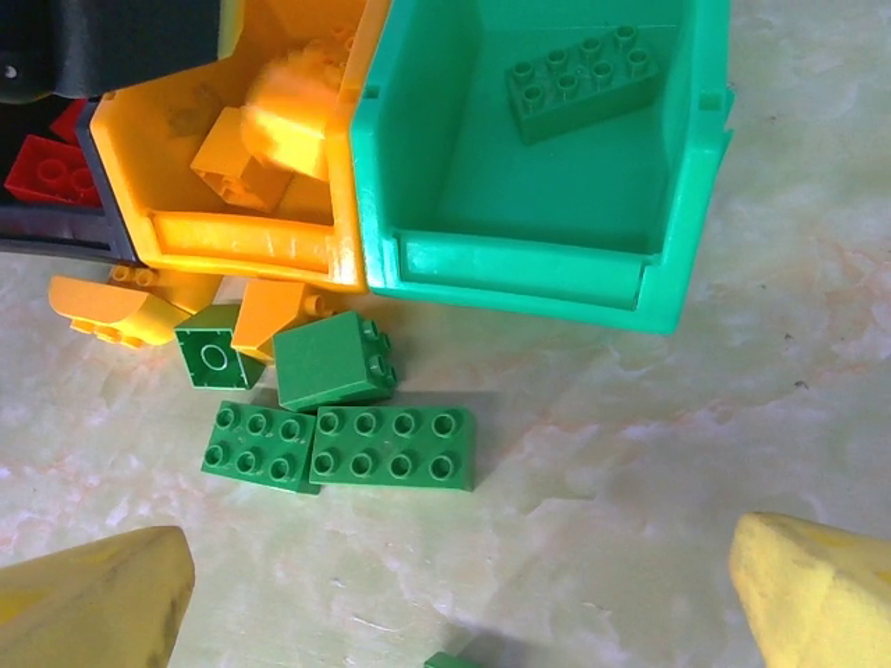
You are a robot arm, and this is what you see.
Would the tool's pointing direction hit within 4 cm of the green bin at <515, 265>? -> yes
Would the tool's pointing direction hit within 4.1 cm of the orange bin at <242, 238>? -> no
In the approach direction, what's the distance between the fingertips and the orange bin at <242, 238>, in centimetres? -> Only counting the approach direction, the orange bin at <242, 238> is forward of the fingertip plane by 16.3 cm.
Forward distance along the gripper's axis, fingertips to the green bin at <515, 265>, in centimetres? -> Moving straight along its axis, the tool tip reaches the level of the green bin at <515, 265> after 12.5 cm.
